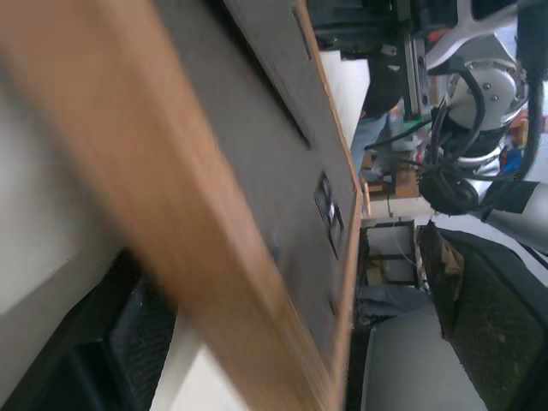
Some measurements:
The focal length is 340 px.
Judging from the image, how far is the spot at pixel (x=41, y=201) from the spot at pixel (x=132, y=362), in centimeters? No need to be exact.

around 4 cm

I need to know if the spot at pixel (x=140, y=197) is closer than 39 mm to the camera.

no

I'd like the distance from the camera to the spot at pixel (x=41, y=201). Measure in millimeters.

around 69 mm

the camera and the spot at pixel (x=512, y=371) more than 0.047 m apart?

yes

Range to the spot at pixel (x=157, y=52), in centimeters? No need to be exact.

around 6 cm

